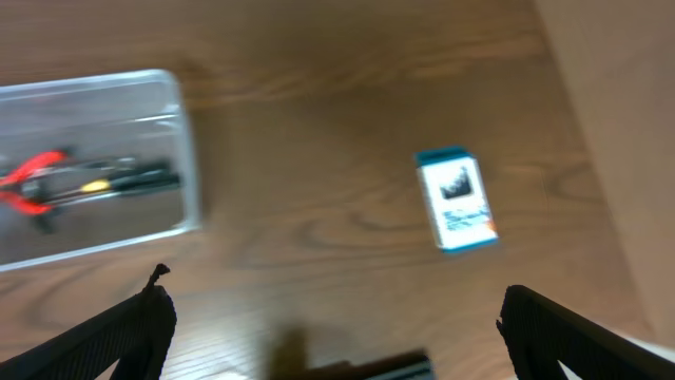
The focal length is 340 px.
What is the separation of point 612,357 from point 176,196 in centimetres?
46.3

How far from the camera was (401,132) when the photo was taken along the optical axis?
505 mm

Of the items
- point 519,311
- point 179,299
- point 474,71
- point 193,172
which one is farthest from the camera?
point 474,71

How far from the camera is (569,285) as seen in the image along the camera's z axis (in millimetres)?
498

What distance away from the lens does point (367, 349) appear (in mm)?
445

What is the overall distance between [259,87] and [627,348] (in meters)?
0.487

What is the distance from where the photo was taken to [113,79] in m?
0.364

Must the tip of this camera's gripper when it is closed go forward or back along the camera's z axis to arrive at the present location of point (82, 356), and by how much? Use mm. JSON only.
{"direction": "back", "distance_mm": 31}

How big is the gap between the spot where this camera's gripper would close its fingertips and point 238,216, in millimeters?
380

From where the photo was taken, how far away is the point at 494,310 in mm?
476

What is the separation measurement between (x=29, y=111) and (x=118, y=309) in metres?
0.443

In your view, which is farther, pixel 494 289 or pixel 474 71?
pixel 474 71

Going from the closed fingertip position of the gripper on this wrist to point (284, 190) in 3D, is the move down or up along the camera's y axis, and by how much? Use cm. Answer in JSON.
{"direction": "up", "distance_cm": 3.2}

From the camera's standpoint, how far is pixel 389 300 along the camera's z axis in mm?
460

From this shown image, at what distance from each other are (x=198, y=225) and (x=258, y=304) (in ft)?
0.421

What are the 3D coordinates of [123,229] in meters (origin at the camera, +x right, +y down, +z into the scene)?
(-0.267, 0.052, 0.430)

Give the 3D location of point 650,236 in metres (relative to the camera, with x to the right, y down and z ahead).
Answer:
(0.451, 0.069, 0.484)

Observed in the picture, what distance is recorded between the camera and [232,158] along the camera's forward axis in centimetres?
46.5

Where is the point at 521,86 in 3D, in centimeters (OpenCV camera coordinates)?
(30.2, -16.5, 54.8)

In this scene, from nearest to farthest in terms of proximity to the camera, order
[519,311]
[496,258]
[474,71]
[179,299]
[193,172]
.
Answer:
[519,311], [179,299], [193,172], [496,258], [474,71]

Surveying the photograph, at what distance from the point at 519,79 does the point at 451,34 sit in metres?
0.132

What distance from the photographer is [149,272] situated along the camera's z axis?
1.397 ft

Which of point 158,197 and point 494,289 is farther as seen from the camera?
point 494,289

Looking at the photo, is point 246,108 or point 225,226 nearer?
point 225,226

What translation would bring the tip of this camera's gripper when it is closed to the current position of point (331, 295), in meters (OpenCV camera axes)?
(-0.003, 0.105, 0.356)

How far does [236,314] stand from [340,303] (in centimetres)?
13.3

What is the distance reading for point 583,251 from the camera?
1.677 feet
